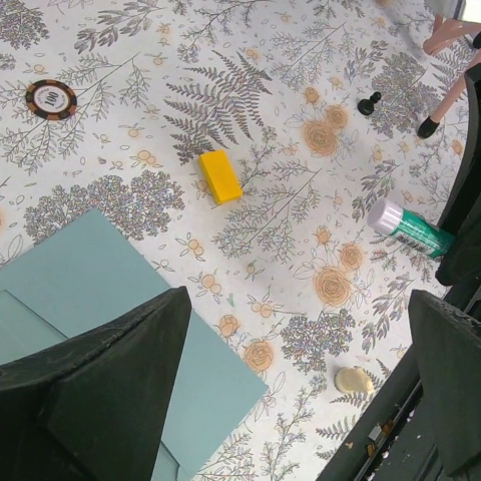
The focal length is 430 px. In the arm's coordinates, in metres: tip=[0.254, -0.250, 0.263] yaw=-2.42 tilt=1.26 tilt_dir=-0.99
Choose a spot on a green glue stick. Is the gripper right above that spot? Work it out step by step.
Green glue stick: at (394, 220)
Going straight down, the gripper lands at: (179, 361)
Error right in the image ≈ 0.084 m
Error up in the image ≈ 0.066 m
Image right, in the arm's axes = (cos(yaw), sin(yaw)) = (cos(-2.42), sin(-2.42)) = (-0.751, -0.661)
Image up, in the arm's axes = (-sin(yaw), cos(yaw)) = (0.661, -0.751)
Move = error right × image right + error up × image up = 0.084 × (-0.751, -0.661) + 0.066 × (0.661, -0.751) = (-0.019, -0.105) m
New position = tip + move = (0.254, -0.250) + (-0.019, -0.105) = (0.235, -0.355) m
Distance to move = √((-0.019)² + (-0.105)²) = 0.107 m
Lined up (within 0.02 m)? 0.107 ≥ 0.02, so no
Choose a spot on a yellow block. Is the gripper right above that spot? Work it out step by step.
Yellow block: at (217, 169)
Going straight down, the gripper lands at: (179, 361)
Error right in the image ≈ 0.015 m
Error up in the image ≈ 0.179 m
Image right, in the arm's axes = (cos(yaw), sin(yaw)) = (cos(-2.42), sin(-2.42)) = (-0.751, -0.661)
Image up, in the arm's axes = (-sin(yaw), cos(yaw)) = (0.661, -0.751)
Move = error right × image right + error up × image up = 0.015 × (-0.751, -0.661) + 0.179 × (0.661, -0.751) = (0.107, -0.144) m
New position = tip + move = (0.254, -0.250) + (0.107, -0.144) = (0.361, -0.394) m
Distance to move = √(0.107² + (-0.144)²) = 0.179 m
Lined up (within 0.02 m)? 0.179 ≥ 0.02, so no
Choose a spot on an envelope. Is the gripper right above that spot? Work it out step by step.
Envelope: at (81, 278)
Going straight down, the gripper lands at: (179, 361)
Error right in the image ≈ -0.085 m
Error up in the image ≈ 0.062 m
Image right, in the arm's axes = (cos(yaw), sin(yaw)) = (cos(-2.42), sin(-2.42)) = (-0.751, -0.661)
Image up, in the arm's axes = (-sin(yaw), cos(yaw)) = (0.661, -0.751)
Move = error right × image right + error up × image up = -0.085 × (-0.751, -0.661) + 0.062 × (0.661, -0.751) = (0.105, 0.010) m
New position = tip + move = (0.254, -0.250) + (0.105, 0.010) = (0.359, -0.240) m
Distance to move = √(0.105² + 0.010²) = 0.105 m
Lined up (within 0.02 m)? 0.105 ≥ 0.02, so no
